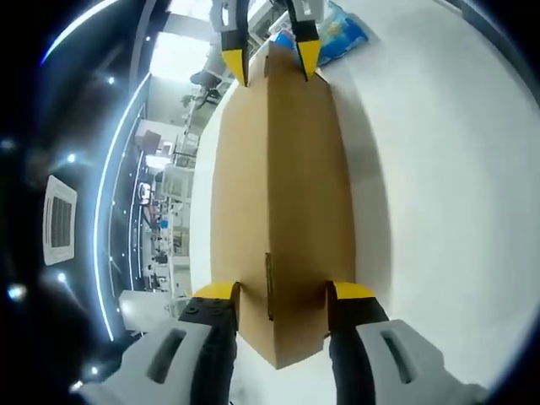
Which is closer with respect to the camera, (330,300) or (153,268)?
(330,300)

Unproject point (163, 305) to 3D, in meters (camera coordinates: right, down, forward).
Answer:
(-3.342, 2.889, 3.645)

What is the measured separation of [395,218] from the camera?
129 mm

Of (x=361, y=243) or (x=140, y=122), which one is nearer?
(x=361, y=243)

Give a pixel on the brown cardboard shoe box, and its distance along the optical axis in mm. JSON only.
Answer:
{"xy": [283, 194], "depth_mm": 115}

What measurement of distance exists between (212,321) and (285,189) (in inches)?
3.53

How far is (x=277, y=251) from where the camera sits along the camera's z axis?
0.104m

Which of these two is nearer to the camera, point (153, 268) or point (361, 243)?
point (361, 243)

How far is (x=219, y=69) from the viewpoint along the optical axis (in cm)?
224.5

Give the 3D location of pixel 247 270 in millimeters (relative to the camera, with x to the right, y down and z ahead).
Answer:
(-23, 48, 120)

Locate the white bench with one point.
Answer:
[439, 168]

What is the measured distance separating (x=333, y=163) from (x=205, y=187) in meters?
0.606

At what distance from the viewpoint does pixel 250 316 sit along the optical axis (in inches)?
4.34

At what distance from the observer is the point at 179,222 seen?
259.7cm

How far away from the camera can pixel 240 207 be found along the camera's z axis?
139 millimetres

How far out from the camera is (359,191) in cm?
16.2

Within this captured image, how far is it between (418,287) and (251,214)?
14.9cm

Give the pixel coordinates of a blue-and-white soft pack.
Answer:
[342, 29]

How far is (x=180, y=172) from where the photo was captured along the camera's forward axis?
6.883 feet

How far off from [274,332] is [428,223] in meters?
0.138
